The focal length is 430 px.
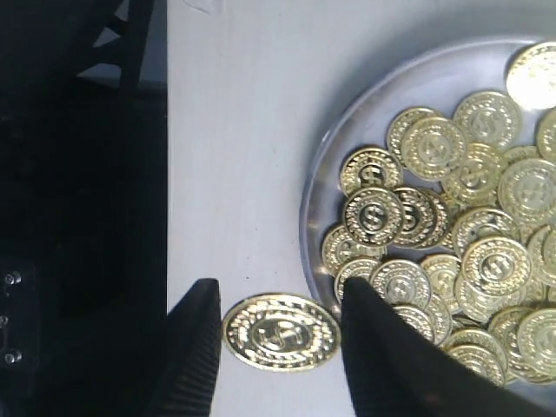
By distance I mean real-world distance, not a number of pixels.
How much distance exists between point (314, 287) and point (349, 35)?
0.14 meters

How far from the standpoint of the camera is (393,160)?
23.4 cm

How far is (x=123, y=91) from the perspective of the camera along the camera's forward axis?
27.2cm

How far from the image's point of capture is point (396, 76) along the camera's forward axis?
22.5 centimetres

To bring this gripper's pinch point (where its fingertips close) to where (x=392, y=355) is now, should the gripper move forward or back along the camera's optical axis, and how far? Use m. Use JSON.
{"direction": "back", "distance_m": 0.041}

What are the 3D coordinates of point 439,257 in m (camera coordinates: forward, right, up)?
(0.234, 0.088, -0.035)

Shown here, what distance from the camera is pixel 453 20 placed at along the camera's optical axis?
0.731ft

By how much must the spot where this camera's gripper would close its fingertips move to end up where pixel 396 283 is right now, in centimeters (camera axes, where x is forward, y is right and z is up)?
(11.7, 6.4, -1.6)

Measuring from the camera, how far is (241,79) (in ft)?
0.82

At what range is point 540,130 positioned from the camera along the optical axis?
213 millimetres

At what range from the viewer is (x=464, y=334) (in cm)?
23.4

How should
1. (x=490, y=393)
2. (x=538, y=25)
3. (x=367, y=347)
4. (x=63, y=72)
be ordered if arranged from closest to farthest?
(x=490, y=393), (x=367, y=347), (x=538, y=25), (x=63, y=72)

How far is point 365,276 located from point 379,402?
16.1 cm

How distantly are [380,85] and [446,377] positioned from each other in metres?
0.18

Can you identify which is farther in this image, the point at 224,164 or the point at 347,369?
the point at 224,164

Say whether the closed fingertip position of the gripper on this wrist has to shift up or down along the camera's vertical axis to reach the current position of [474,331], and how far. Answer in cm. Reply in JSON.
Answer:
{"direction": "down", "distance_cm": 4.1}

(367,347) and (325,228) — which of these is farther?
(325,228)

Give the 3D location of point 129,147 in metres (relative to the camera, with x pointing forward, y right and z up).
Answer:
(0.280, -0.096, 0.030)

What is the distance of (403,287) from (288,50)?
147 millimetres

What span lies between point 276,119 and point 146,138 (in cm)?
8.8

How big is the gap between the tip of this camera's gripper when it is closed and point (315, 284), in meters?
0.13

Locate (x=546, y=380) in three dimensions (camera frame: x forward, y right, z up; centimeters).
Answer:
(22.5, 14.1, -9.8)

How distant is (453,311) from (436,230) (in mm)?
45

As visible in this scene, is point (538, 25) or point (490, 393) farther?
point (538, 25)

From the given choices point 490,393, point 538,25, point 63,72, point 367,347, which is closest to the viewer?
point 490,393

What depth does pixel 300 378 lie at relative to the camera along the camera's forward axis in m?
0.26

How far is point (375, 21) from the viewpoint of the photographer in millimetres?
231
